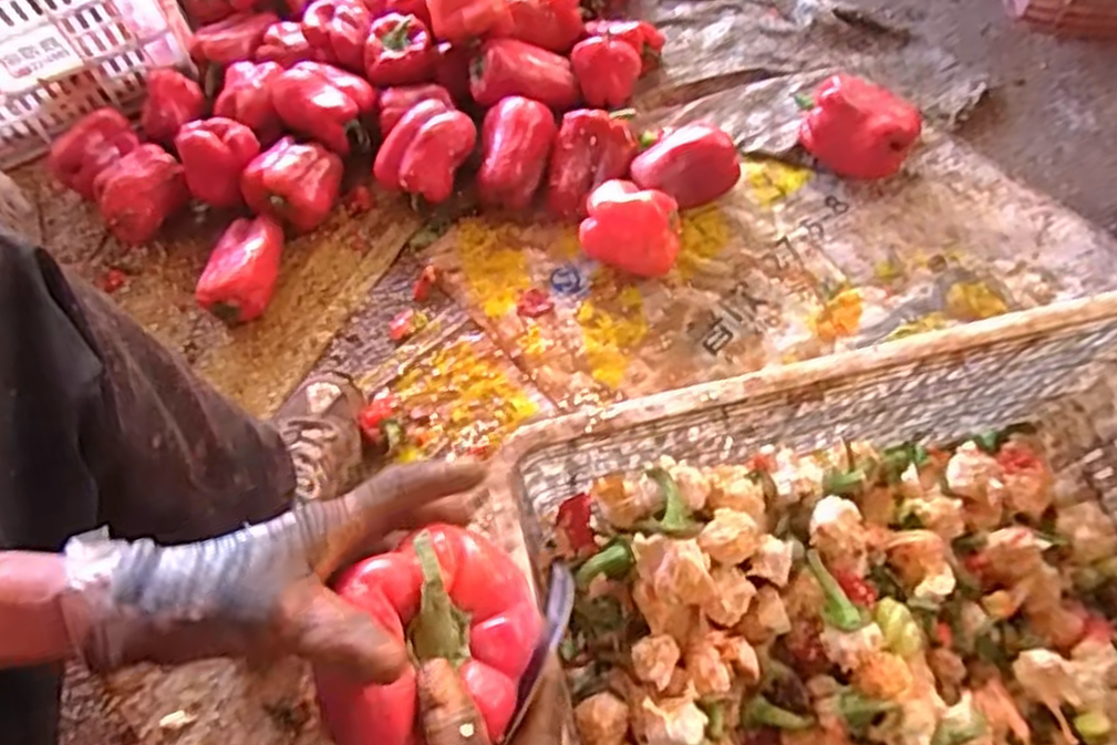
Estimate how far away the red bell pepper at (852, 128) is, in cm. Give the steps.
Edges: (807, 104), (910, 155)
Real size ≈ 13.0 cm
Size in the image = √((910 - 807)² + (155 - 104)²) = 115 px
Focal length ≈ 820 px
Distance from the camera = focal length × real size / size in the image = 820 × 13.0 / 115 = 92.7 cm
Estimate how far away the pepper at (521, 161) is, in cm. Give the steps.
Edges: (525, 97), (497, 208)
Real size ≈ 13.3 cm
Size in the image = √((525 - 497)² + (208 - 97)²) = 114 px
Distance from the camera = focal length × real size / size in the image = 820 × 13.3 / 114 = 95.7 cm
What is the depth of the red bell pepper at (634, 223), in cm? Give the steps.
Edges: (578, 229), (679, 229)
Real size ≈ 11.0 cm
Size in the image = 679 - 578 = 101 px
Distance from the camera = focal length × real size / size in the image = 820 × 11.0 / 101 = 89.3 cm
